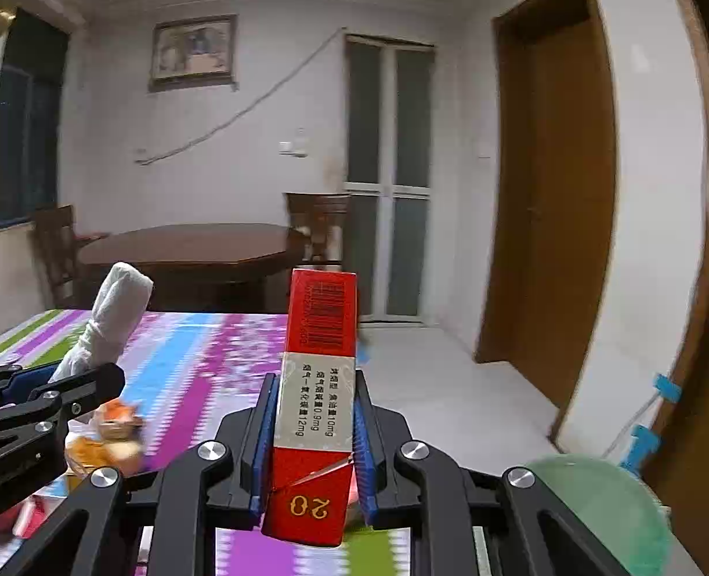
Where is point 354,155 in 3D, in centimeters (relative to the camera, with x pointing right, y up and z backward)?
(1.6, 88.3, -228.0)

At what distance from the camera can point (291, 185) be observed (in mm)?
2207

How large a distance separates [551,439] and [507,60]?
2016 millimetres

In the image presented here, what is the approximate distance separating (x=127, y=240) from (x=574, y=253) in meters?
2.229

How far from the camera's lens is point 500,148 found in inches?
70.99

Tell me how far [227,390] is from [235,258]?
2.658ft

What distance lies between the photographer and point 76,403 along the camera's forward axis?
0.373 feet

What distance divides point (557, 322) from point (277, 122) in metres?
2.027

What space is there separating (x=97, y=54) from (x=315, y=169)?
187.9 cm

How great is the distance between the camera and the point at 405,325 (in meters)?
2.641

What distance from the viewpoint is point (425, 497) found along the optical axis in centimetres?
6.3

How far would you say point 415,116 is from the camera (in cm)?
228.3

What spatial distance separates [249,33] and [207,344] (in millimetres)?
2227

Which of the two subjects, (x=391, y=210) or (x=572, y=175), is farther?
(x=391, y=210)

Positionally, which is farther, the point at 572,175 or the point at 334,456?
the point at 572,175

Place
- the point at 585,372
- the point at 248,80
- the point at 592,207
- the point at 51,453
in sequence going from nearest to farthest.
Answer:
the point at 51,453
the point at 585,372
the point at 592,207
the point at 248,80

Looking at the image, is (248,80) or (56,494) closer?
(56,494)

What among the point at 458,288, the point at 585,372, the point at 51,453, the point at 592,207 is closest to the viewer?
the point at 51,453

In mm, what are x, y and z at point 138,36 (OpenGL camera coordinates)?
(-1425, 1771, -1665)

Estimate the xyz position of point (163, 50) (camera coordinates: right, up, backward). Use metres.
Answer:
(-1.223, 1.616, -1.742)

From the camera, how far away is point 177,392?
0.428 m

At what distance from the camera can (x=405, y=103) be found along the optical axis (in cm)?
224.8

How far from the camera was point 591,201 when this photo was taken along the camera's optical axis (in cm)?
139.0
